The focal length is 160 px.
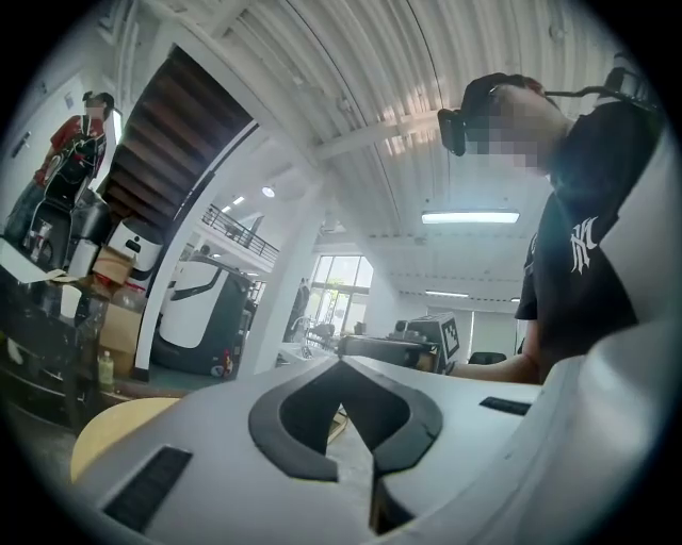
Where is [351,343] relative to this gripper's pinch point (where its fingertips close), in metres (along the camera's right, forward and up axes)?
(0.001, 0.075, -0.030)

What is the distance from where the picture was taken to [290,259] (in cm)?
142.1

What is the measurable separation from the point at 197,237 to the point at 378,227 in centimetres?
590.5

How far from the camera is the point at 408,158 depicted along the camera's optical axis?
1476 mm

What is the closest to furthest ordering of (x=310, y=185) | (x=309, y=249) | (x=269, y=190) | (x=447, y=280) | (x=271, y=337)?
(x=271, y=337)
(x=309, y=249)
(x=310, y=185)
(x=447, y=280)
(x=269, y=190)

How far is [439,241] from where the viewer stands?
255.5 cm

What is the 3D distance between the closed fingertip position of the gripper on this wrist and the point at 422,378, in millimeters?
51

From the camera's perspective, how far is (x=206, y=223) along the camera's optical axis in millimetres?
4933

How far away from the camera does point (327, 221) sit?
6596 millimetres

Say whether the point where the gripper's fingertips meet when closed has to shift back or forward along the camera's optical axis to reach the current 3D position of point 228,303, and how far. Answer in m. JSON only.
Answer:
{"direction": "forward", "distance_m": 1.195}

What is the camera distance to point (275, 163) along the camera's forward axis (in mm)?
4377

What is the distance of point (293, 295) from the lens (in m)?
1.461

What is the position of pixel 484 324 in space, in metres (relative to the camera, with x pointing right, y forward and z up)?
(4.821, 4.431, -1.738)

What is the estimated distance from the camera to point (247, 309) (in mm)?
1782

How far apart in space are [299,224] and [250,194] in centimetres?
587.0

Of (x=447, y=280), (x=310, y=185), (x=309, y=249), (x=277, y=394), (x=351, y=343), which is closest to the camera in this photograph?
(x=277, y=394)

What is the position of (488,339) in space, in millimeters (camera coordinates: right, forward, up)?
(4871, 4184, -2208)

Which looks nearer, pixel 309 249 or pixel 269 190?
pixel 309 249

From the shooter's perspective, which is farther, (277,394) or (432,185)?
(432,185)

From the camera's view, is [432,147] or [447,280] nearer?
[432,147]

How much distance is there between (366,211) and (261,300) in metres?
1.972

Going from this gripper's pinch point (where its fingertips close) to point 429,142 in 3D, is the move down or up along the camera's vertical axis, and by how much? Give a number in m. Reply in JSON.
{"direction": "up", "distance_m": 1.357}

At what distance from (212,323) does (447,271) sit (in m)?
4.430

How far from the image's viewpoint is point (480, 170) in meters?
1.282

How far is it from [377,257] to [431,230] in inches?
54.18

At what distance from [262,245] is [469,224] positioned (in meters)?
7.749

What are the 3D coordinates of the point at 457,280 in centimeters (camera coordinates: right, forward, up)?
(300.4, 378.7, -18.0)
